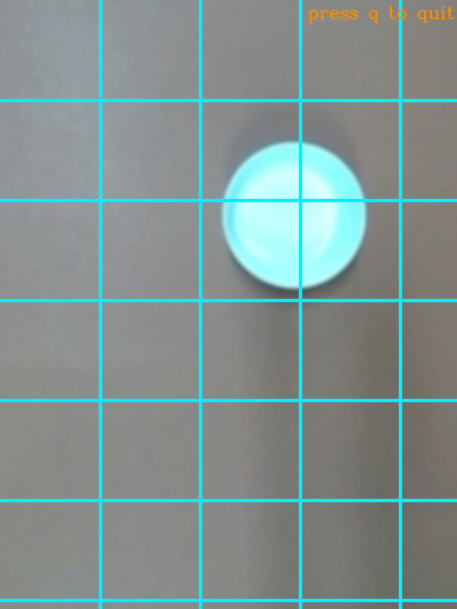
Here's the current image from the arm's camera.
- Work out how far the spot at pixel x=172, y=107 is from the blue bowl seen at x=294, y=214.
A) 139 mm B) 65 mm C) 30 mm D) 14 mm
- A
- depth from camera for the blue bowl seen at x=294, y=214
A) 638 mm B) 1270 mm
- A
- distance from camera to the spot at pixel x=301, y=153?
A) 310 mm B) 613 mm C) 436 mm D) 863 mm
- B
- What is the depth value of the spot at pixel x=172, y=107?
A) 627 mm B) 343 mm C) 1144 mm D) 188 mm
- A
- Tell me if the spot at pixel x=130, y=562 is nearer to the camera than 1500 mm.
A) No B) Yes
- B
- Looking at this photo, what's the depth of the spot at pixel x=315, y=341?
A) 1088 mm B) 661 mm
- B
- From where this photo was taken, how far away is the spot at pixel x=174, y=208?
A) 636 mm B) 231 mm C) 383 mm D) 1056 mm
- A
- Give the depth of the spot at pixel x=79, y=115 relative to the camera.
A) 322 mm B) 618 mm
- B
